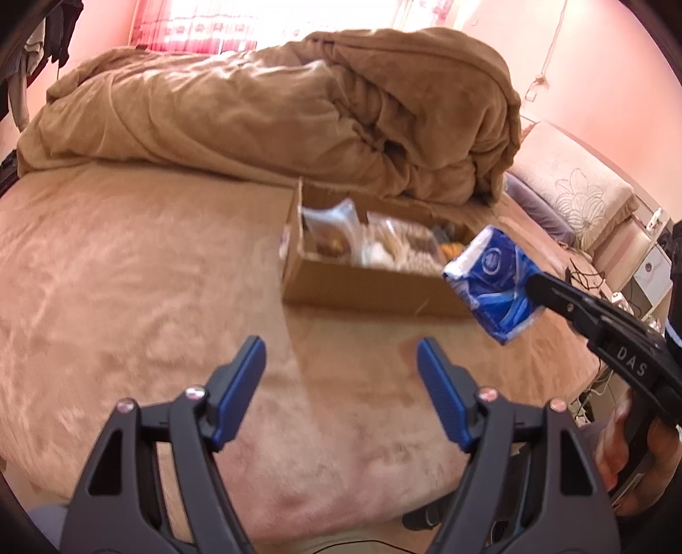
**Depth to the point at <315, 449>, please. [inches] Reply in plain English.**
The camera is separated from the point at <315, 449> by 6.3 in.

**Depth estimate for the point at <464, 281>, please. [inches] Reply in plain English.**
Seen from the camera, the point at <464, 281> lies at a depth of 6.6 in.

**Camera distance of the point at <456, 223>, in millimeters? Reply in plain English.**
The point at <456, 223> appears at a camera distance of 341 mm.

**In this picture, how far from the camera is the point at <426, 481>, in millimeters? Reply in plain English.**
The point at <426, 481> is at a depth of 166 mm.

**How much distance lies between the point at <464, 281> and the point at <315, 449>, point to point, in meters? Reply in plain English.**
The Euclidean distance from the point at <464, 281> to the point at <315, 449> measures 0.162 m.

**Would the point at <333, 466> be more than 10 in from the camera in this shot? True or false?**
false

